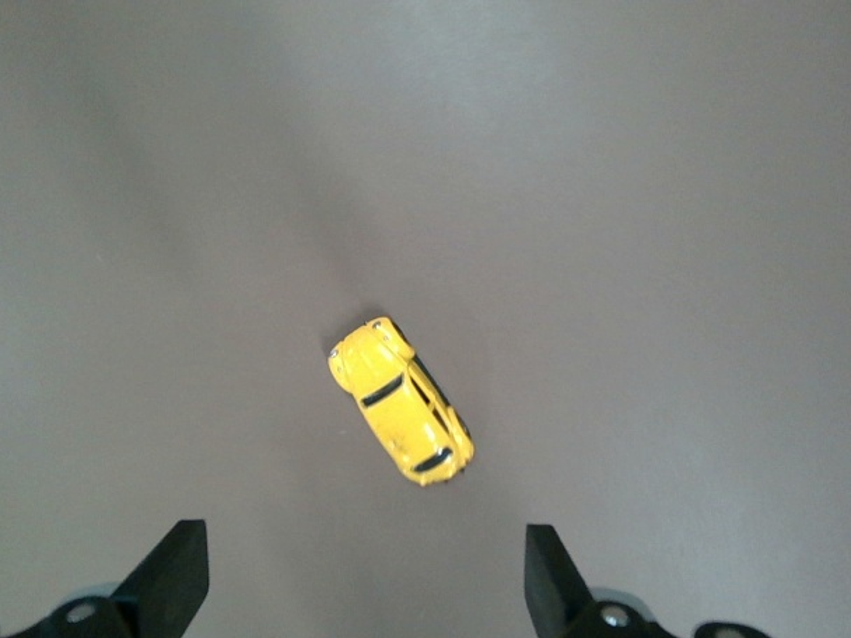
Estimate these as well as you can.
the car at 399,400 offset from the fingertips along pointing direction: 14.0 cm
